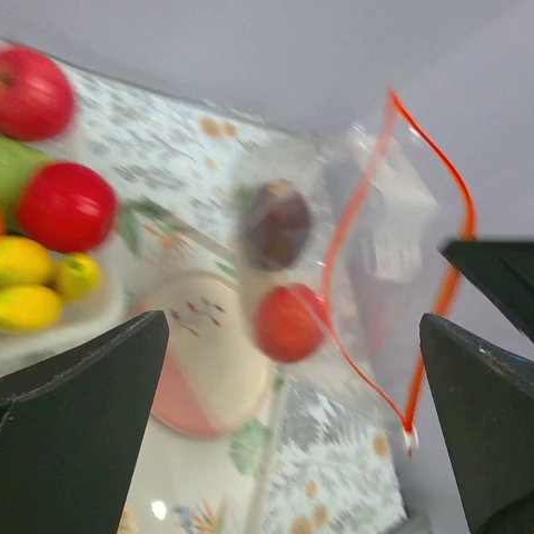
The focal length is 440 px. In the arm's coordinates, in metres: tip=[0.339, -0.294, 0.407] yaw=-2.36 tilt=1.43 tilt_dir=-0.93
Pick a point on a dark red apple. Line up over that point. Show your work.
Dark red apple: pixel (23, 95)
Spot straight below the gripper: (7, 433)
Offset right in the image ≈ -0.090 m (as if seen from straight overhead; perspective puts the point's pixel right of the landing spot)
Offset up in the image ≈ 0.239 m
Image right, in the arm's axes = (cos(yaw), sin(yaw)) = (cos(-2.36), sin(-2.36)) = (-0.710, -0.704)
Image up, in the arm's axes = (-sin(yaw), cos(yaw)) = (0.704, -0.710)
Move = offset right · image right + offset up · image up = -0.090 · (-0.710, -0.704) + 0.239 · (0.704, -0.710) = (0.232, -0.106) m
Goal = tip + move = (0.339, -0.294) + (0.232, -0.106) = (0.571, -0.400) m
Distance to move = √(0.232² + (-0.106)²) = 0.255 m
Lined up before the move (within 0.02 m)? 0.255 ≥ 0.02, so no
